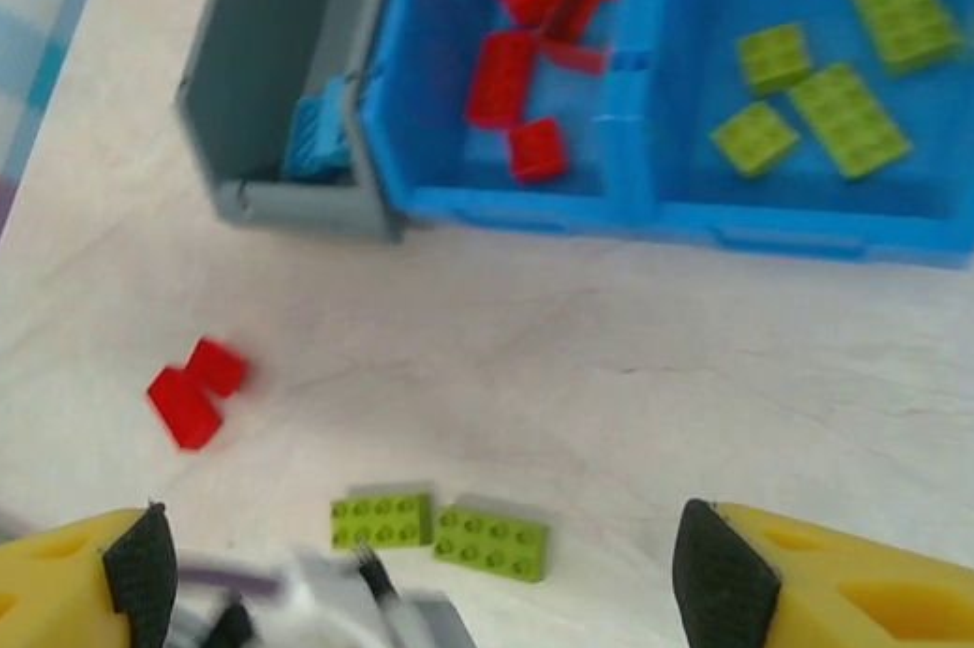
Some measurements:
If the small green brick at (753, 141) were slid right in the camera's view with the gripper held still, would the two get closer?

no

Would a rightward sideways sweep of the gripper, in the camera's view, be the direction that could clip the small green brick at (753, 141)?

yes

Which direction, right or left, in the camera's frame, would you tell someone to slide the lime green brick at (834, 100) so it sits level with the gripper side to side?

left

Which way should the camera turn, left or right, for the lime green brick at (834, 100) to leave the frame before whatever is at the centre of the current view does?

left

